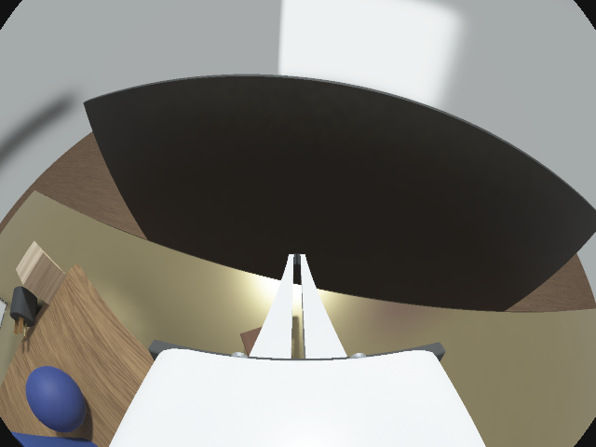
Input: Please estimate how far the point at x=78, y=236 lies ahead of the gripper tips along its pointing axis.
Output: 0.040m ahead.
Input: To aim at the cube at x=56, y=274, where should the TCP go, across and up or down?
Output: Just 0.271m left and 0.028m down.
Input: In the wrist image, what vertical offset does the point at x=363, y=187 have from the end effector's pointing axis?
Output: Shift 0.017m up to line up.
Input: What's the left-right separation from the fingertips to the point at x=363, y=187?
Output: Just about 0.121m right.
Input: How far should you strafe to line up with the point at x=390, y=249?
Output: Estimate: 0.221m right.
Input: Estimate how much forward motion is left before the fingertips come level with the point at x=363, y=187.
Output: Approx. 0.247m.
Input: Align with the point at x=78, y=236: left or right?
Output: Confirmed: left.
